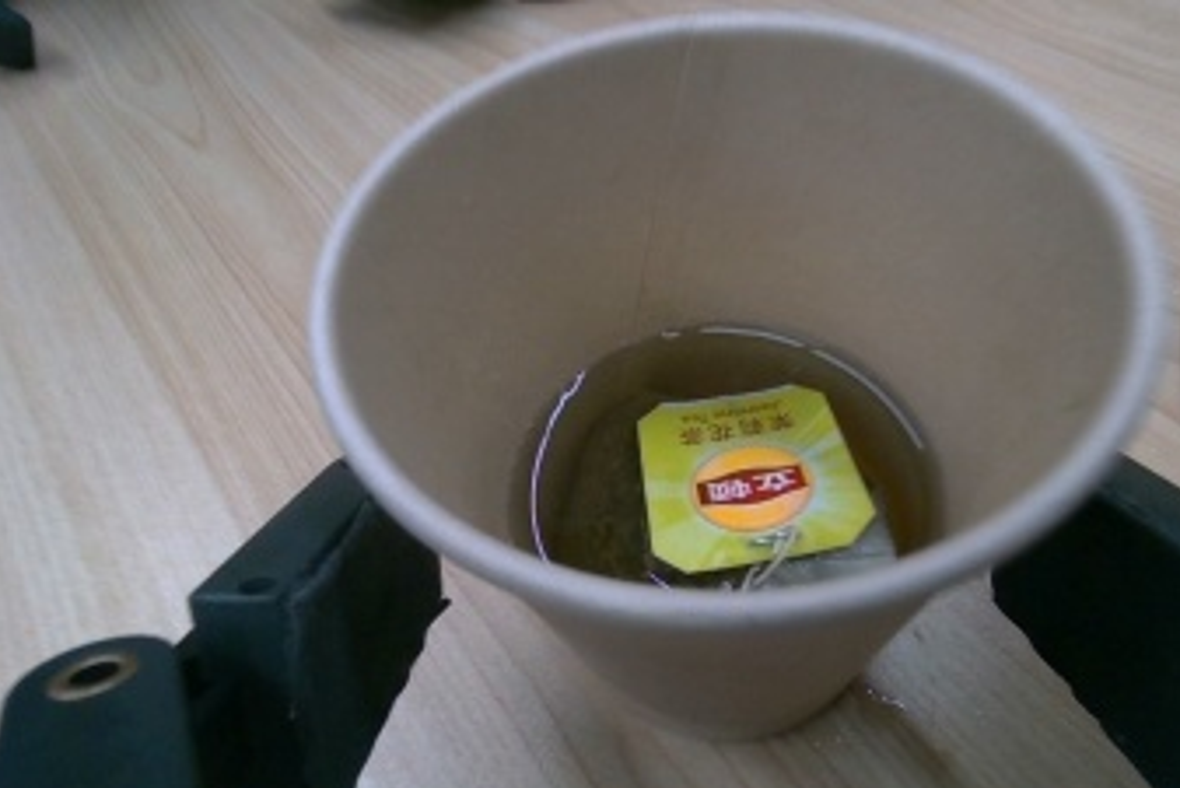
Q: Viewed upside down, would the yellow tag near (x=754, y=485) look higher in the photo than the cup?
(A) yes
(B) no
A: A
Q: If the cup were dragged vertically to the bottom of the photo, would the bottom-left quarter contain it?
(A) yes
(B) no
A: B
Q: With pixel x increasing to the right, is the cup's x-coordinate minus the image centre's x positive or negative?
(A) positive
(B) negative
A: A
